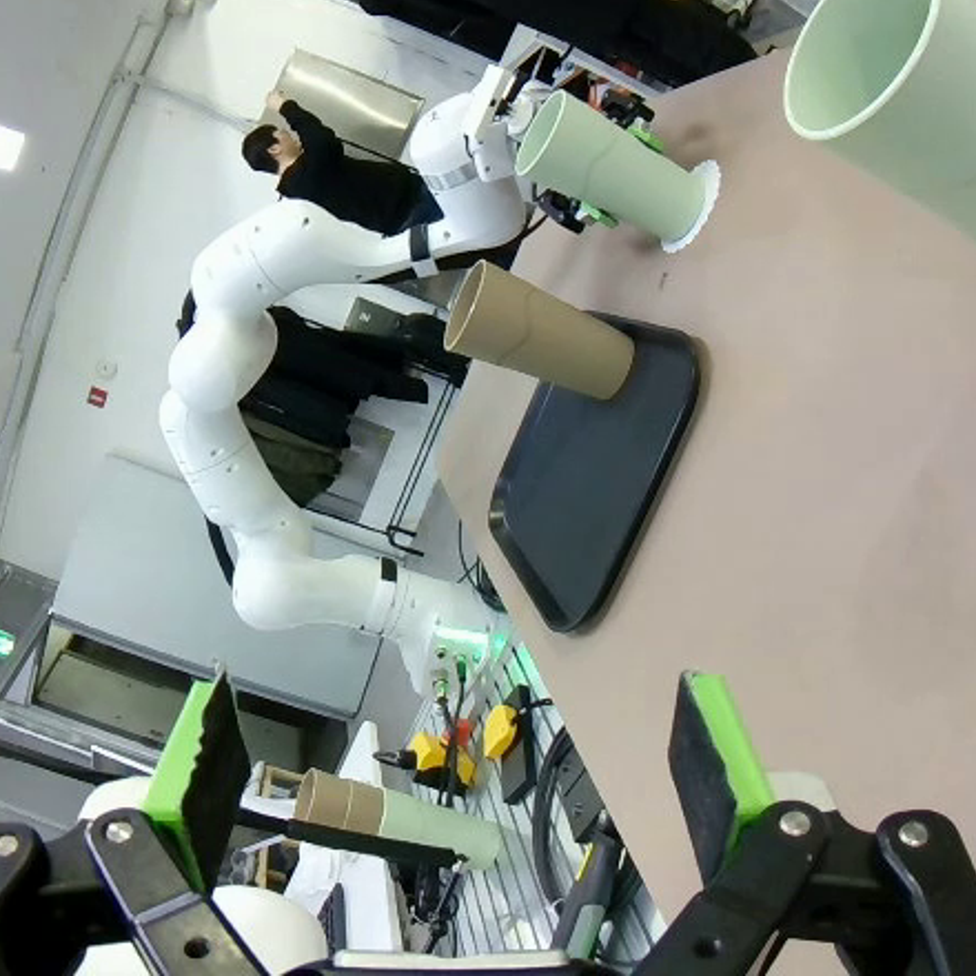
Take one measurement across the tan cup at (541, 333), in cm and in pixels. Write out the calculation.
Actual size ≈ 6.9 cm
Opposite edges: (529, 374), (553, 298)
Apparent size = √((553 − 529)² + (374 − 298)²) = 80 px
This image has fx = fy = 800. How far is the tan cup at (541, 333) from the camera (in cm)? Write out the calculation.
Distance from the camera = focal length × actual size ÷ apparent size = 800 × 6.9 ÷ 80 = 69.0 cm
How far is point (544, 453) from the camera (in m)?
0.832
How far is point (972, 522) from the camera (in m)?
0.301
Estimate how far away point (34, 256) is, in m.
3.721
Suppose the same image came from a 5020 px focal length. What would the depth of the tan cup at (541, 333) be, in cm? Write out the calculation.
Distance from the camera = focal length × actual size ÷ apparent size = 5020 × 6.9 ÷ 80 = 433.0 cm
